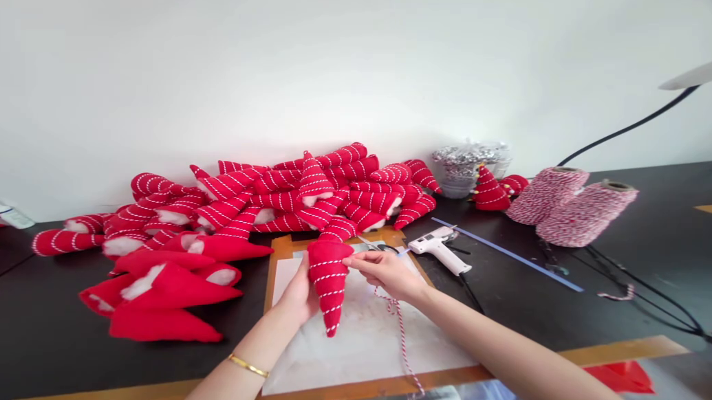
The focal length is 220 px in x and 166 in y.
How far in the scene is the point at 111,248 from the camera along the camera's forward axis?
41.2 centimetres

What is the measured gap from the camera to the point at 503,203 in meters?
0.623

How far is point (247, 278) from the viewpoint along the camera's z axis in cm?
40.4

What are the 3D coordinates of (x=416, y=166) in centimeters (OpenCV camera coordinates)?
(17.2, -12.8, 67.7)

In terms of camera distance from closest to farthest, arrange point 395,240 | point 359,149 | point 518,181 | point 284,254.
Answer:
point 284,254 < point 395,240 < point 359,149 < point 518,181

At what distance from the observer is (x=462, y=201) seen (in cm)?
72.1

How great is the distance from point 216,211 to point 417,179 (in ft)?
1.787

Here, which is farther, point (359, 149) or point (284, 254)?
point (359, 149)

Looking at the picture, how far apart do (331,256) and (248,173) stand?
0.330 metres

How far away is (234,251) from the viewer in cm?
39.9

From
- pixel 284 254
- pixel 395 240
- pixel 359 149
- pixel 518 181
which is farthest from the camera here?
pixel 518 181

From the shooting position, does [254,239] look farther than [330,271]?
Yes

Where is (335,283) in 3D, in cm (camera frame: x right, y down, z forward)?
(-3.0, 16.4, 30.6)

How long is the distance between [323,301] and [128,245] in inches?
18.96

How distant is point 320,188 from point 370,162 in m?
0.174

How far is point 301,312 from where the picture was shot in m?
0.291

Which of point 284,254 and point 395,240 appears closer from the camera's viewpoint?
point 284,254

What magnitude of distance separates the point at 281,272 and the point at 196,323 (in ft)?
0.546

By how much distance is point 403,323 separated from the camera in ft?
1.057

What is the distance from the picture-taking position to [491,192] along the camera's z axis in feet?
2.019

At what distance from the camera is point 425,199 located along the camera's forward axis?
0.586 m

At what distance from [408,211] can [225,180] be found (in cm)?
44.2

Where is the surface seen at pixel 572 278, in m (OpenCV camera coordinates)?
(0.381, 0.188, 0.420)
